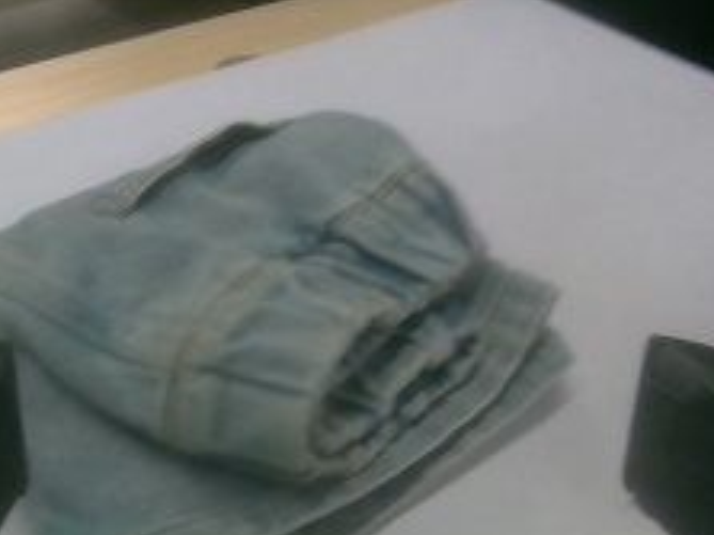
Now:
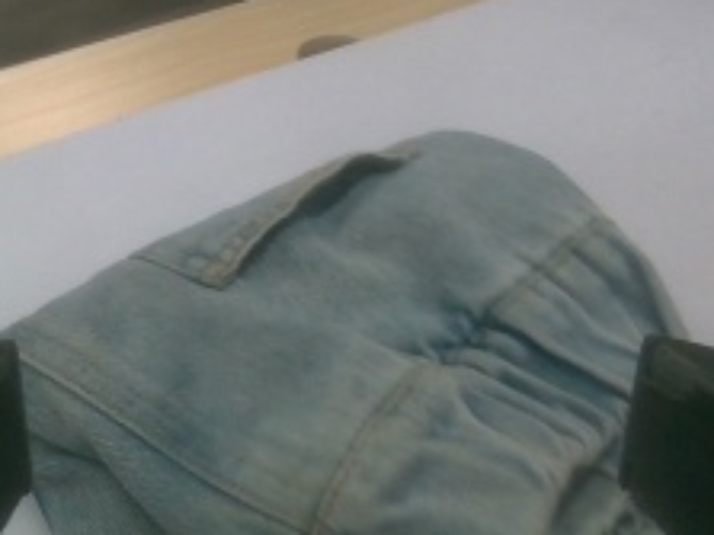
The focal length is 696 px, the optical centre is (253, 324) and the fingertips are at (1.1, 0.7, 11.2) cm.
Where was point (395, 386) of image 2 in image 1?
[245, 270]
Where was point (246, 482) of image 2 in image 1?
[131, 343]
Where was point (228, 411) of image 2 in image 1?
[121, 299]
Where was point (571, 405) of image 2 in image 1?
[385, 287]
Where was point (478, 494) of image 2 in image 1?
[295, 331]
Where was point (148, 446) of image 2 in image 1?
[56, 325]
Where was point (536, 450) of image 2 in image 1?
[342, 305]
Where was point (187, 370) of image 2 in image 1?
[91, 273]
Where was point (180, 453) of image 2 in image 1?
[81, 328]
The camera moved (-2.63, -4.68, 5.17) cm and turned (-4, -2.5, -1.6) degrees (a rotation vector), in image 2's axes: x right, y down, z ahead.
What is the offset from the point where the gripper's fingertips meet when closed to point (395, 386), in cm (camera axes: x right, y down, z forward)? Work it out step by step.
Same point in image 1: (245, 270)
Lens distortion: small
Corrected for the turn = (245, 270) rotated by (4, 2.5, 1.6) degrees = (278, 221)
Parallax in y = 221 - 386 = -165 px
Pixels from centre = 221 - 324 = -103 px
Depth = (focal length * move down - pixels from centre * move ahead) / parallax = (696 * (-4.68) - (-103) * 5.17) / (-165) = (-3257.28 - (-532.51)) / (-165) = -2724.77 / (-165) = 16.5 cm
Right of the camera = (x - centre x) * depth / focal length = (395 - 253) * 16.5 / 696 = 3.4 cm
Down from the camera = (y - centre y) * depth / focal length = (386 - 324) * 16.5 / 696 = 1.5 cm
From the fingertips = (right, down, depth) - fingertips = (3.4, 1.5, 16.5) - (1.1, 0.7, 11.2) = (2.3, 0.8, 5.3) cm
Between the fingers? no
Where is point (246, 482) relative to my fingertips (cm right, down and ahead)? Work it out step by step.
Same point in image 1: (131, 343)
Lens distortion: small
Corrected for the turn = (131, 343) rotated by (4, 2.5, 1.6) degrees = (162, 291)
Parallax in y = 291 - 482 = -191 px
Pixels from centre = 291 - 324 = -33 px
Depth = (focal length * move down - pixels from centre * move ahead) / parallax = (696 * (-4.68) - (-33) * 5.17) / (-191) = (-3257.28 - (-170.61)) / (-191) = -3086.67 / (-191) = 16.2 cm
Right of the camera = (x - centre x) * depth / focal length = (246 - 253) * 16.2 / 696 = -0.2 cm
Down from the camera = (y - centre y) * depth / focal length = (482 - 324) * 16.2 / 696 = 3.7 cm
From the fingertips = (right, down, depth) - fingertips = (-0.2, 3.7, 16.2) - (1.1, 0.7, 11.2) = (-1.3, 3.0, 5.0) cm
Between the fingers? no
